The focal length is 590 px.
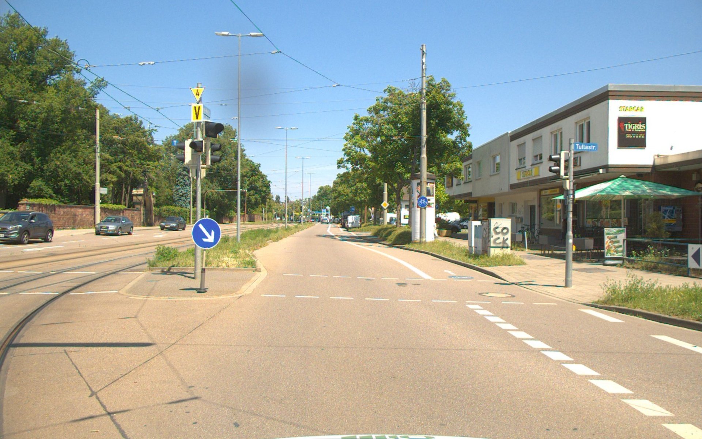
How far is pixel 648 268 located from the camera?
16.8m

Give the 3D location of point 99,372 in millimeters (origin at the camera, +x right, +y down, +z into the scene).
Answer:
(-2600, 1515, 5974)

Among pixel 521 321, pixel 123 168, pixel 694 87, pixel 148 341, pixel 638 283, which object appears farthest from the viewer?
pixel 123 168

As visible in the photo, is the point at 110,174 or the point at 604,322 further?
the point at 110,174

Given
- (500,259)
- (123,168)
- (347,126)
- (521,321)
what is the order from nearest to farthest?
(521,321) < (500,259) < (347,126) < (123,168)

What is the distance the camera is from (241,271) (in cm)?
1638

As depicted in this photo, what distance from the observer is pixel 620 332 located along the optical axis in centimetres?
909

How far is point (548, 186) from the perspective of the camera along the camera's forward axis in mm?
37559

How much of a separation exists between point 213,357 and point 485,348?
11.0 ft

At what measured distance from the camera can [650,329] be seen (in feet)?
31.0

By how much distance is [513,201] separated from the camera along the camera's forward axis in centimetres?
4534

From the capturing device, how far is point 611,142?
83.3 ft

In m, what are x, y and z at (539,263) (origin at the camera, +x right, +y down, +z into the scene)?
(6.24, 1.53, 20.15)

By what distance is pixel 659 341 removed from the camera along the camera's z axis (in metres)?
8.36

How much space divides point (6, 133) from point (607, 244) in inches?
2233

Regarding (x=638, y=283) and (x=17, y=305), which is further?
(x=638, y=283)

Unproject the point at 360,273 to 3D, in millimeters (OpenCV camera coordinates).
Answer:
(120, 1647, 17844)

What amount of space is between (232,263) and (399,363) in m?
11.5

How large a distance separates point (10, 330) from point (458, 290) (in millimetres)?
9350

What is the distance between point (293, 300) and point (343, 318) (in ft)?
6.90

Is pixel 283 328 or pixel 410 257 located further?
pixel 410 257

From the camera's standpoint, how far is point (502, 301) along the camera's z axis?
40.2ft

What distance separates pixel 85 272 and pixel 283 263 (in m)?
6.21
